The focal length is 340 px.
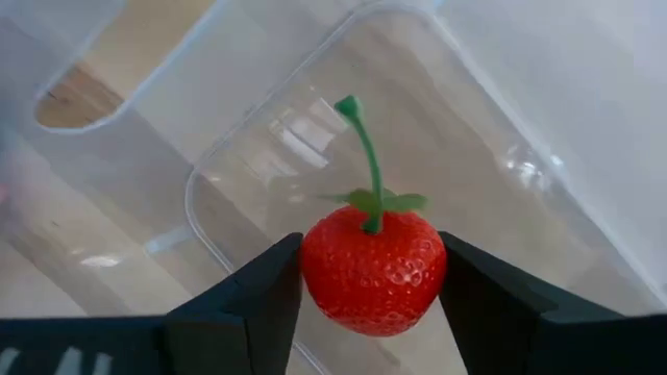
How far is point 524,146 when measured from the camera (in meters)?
0.121

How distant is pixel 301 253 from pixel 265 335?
0.096ft

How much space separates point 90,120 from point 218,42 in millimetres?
64

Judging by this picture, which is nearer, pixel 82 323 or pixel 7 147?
pixel 82 323

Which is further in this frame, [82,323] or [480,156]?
[480,156]

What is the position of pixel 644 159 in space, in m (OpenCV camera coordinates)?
(0.107, -0.010, 0.117)

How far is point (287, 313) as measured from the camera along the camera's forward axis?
0.276 feet

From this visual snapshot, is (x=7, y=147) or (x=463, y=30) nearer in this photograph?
(x=463, y=30)

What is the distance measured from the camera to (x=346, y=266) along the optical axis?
8.5 cm

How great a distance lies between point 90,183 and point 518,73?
17.5 cm

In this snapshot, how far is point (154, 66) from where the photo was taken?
0.132 m

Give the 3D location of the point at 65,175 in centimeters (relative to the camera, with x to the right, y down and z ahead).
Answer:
(-11.8, -0.6, 14.4)

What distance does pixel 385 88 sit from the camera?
12.4 centimetres

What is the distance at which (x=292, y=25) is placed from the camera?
12.4cm

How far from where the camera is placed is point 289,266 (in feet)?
0.273

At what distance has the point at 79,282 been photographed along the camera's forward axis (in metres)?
0.152

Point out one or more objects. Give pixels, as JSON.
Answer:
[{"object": "green stem", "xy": [373, 167]}]

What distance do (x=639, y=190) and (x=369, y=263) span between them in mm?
106
